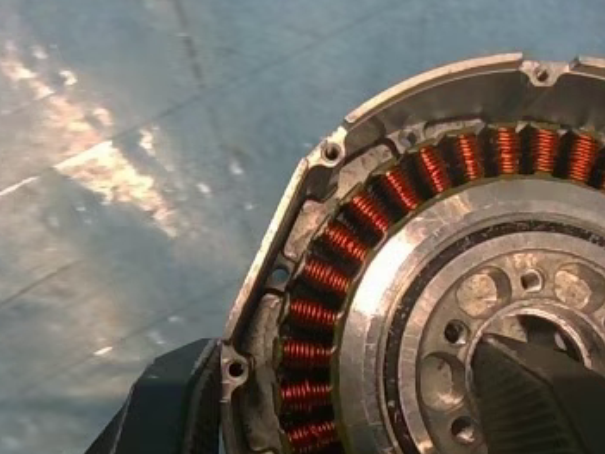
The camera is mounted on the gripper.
Now determine: the surface at (366, 363) or the surface at (188, 113), which is farther from the camera? Format: JSON
=> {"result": "surface at (188, 113)"}
Is the surface at (274, 363) more in the foreground than the surface at (176, 392)? Format: JSON
=> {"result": false}
If you stretched a string from the surface at (386, 145) straight to the surface at (274, 363), how long would it be in centimetres? Format: JSON
=> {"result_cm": 3.8}
The surface at (505, 403): more than 7cm from the lens or not? Format: JSON
=> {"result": true}
Work out how far the surface at (321, 213) is from the camera's viewpoint. I need it in centimetres. Format: JSON
=> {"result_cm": 10.7}
